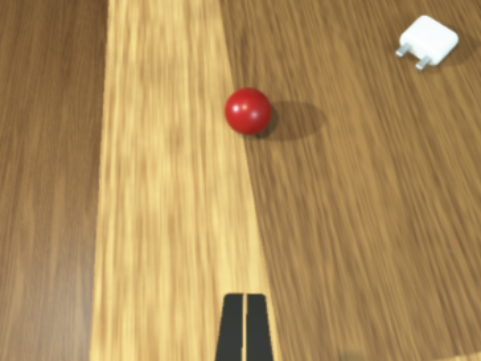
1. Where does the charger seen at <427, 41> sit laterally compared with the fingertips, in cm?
right by 16.5 cm
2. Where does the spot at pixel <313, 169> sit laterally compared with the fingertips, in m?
right by 0.056 m
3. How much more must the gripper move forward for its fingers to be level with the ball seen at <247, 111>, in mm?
roughly 212 mm
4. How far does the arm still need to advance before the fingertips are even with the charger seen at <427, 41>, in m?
roughly 0.284 m
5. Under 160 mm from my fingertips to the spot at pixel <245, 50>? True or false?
false
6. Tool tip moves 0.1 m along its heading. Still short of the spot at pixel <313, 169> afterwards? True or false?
true
